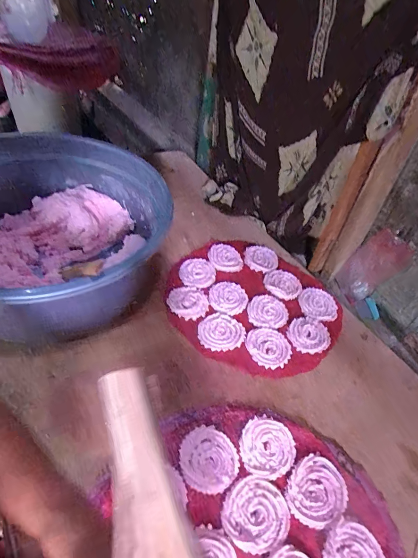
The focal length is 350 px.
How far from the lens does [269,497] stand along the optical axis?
1.447ft

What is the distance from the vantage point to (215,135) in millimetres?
1025

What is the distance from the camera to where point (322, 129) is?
67.5 centimetres

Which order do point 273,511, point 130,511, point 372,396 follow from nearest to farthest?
point 130,511 → point 273,511 → point 372,396

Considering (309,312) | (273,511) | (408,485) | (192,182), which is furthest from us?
(192,182)

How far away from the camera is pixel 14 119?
110.9 cm

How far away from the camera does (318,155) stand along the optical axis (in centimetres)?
70.0

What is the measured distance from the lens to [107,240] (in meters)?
0.718

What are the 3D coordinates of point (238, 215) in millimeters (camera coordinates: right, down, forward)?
(75, -163, 899)

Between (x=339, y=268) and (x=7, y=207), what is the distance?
760 millimetres

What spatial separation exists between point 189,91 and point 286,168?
761 millimetres

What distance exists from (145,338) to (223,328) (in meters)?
0.140

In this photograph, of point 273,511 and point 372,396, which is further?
point 372,396

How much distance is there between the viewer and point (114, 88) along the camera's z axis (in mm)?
1535

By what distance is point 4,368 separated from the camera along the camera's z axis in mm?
525

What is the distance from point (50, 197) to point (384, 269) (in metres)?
0.748

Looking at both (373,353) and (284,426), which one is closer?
(284,426)

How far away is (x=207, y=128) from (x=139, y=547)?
111.1cm

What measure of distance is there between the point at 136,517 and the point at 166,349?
0.388 meters

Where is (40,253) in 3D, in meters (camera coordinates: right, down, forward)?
(-0.331, -0.050, 0.684)

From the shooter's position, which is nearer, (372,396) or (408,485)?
(408,485)

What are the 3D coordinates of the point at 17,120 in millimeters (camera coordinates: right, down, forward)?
(-612, -506, 1117)

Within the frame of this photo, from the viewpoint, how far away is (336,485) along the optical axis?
460 mm
